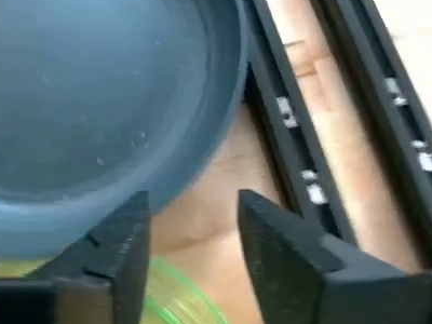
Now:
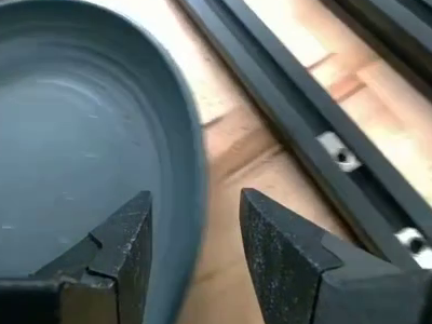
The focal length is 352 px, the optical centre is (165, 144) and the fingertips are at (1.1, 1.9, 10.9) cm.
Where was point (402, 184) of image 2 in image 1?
[317, 146]
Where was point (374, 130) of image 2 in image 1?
[312, 105]
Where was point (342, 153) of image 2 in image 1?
[288, 114]
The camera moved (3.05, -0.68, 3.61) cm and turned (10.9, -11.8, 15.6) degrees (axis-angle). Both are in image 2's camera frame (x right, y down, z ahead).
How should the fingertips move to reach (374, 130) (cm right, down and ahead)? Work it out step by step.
In image 1: (312, 105)
Lens distortion: small
With the camera's turn undone = (312, 105) rotated by (-10.9, 11.8, -15.6) degrees = (394, 119)
Parallax in x = 394 − 374 = 20 px
Pixels from centre = 394 − 165 = 229 px
Depth = (focal length × move right − pixels from centre × move ahead) / parallax = (352 × 3.05 − 229 × 3.61) / 20 = (1073.6 − 826.69) / 20 = 246.91 / 20 = 12.3 cm
Right of the camera = (x − centre x) × depth / focal length = (374 − 165) × 12.3 / 352 = 7.3 cm
Down from the camera = (y − centre y) × depth / focal length = (130 − 144) × 12.3 / 352 = -0.5 cm
Offset = (right, down, depth) − fingertips = (7.3, -0.5, 12.3) − (1.1, 1.9, 10.9) = (6.2, -2.4, 1.4) cm
Is that point where the fingertips would close? no
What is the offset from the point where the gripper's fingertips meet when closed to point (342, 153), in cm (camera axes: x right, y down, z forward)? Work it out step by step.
In image 1: (288, 114)
Lens distortion: small
With the camera's turn undone = (288, 114) rotated by (-10.9, 11.8, -15.6) degrees = (370, 135)
Parallax in x = 370 − 342 = 28 px
Pixels from centre = 370 − 165 = 205 px
Depth = (focal length × move right − pixels from centre × move ahead) / parallax = (352 × 3.05 − 205 × 3.61) / 28 = (1073.6 − 740.05) / 28 = 333.55 / 28 = 11.9 cm
Right of the camera = (x − centre x) × depth / focal length = (342 − 165) × 11.9 / 352 = 6.0 cm
Down from the camera = (y − centre y) × depth / focal length = (153 − 144) × 11.9 / 352 = 0.3 cm
Offset = (right, down, depth) − fingertips = (6.0, 0.3, 11.9) − (1.1, 1.9, 10.9) = (4.9, -1.6, 1.0) cm
Is that point where the fingertips would close? maybe
